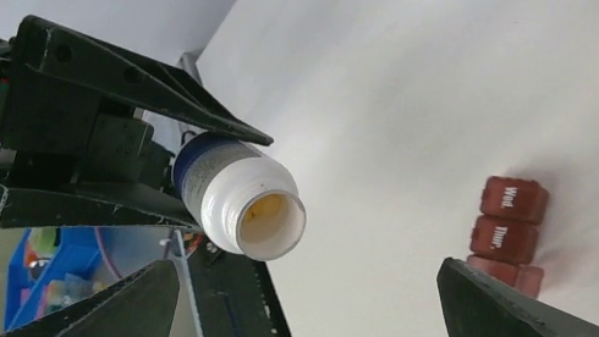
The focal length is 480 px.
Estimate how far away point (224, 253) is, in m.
0.60
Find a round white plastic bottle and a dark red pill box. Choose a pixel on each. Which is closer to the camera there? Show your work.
Round white plastic bottle: at (238, 193), depth: about 21.6 cm
Dark red pill box: at (516, 199), depth: about 32.4 cm
Comparison: 21.6 < 32.4
Closer: round white plastic bottle
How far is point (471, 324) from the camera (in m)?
0.12
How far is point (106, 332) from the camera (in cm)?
9.9
